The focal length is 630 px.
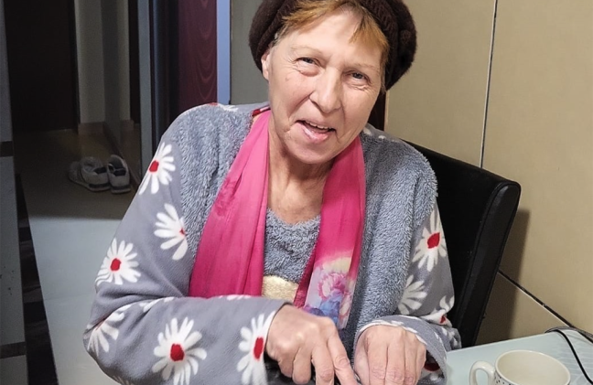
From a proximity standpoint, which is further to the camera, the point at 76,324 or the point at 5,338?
the point at 76,324

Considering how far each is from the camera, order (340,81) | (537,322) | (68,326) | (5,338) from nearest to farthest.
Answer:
(340,81) → (537,322) → (5,338) → (68,326)

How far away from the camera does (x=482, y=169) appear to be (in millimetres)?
1112

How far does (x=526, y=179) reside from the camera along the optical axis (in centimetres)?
108

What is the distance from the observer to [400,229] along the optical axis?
1.02m

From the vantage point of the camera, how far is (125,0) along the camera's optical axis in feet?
11.0

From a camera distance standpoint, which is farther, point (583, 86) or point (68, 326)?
point (68, 326)

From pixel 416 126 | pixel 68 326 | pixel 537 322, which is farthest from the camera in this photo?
pixel 68 326

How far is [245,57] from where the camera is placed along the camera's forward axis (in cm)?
260

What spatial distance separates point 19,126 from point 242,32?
2.25m

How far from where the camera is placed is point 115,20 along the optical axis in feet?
12.3

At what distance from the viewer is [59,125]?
4285mm

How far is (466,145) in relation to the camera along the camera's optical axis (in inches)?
49.0

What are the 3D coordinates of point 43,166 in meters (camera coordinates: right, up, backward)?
(-1.48, 0.15, -3.69)

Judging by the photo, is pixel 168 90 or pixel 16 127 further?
pixel 16 127

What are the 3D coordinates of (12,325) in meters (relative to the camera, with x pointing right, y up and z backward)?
(-0.84, -0.39, -1.87)

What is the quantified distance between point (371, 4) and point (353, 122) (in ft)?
0.56

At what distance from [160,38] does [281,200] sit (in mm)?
2043

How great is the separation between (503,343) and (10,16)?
12.6ft

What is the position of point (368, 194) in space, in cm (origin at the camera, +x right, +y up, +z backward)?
(12, 0, -105)

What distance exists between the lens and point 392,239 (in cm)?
102

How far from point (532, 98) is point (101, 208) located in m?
2.61

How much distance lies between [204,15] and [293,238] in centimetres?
204
